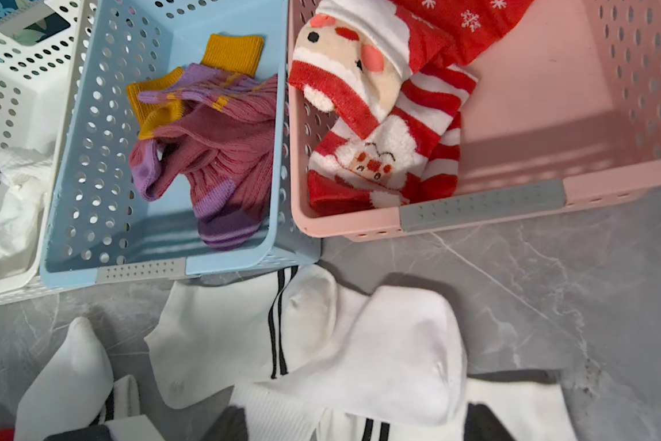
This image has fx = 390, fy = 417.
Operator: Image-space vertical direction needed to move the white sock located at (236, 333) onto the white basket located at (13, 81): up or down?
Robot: up
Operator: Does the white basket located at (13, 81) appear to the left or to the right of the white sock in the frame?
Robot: left
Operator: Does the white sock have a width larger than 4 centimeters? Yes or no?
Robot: yes
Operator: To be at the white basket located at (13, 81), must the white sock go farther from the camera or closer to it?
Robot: farther
